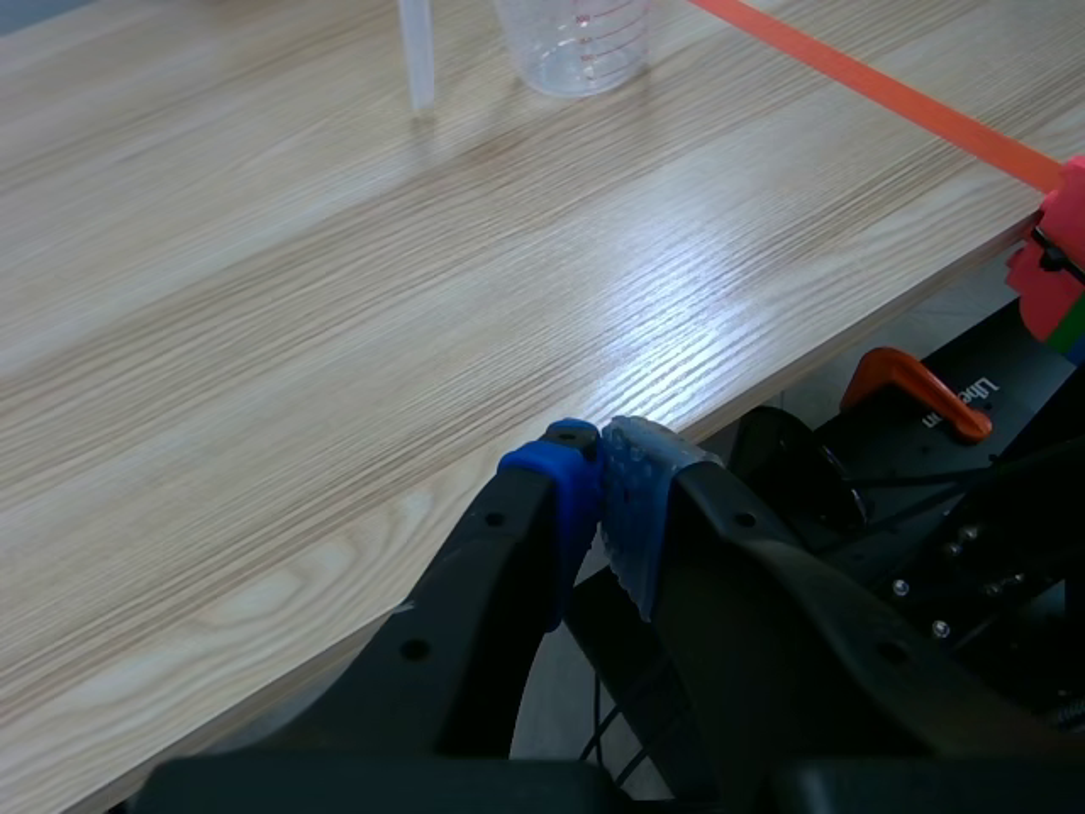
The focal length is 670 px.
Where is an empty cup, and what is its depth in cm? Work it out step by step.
Pixel: (577, 38)
Endpoints: (509, 49), (646, 49)
Span in the image = 646 − 509 = 137 px
Actual span ≈ 7.2 cm
Depth = focal length × actual span / span in the image = 670 × 7.2 / 137 = 35.2 cm
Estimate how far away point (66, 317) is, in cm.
32.0
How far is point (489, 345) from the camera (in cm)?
27.2
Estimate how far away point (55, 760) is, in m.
0.205
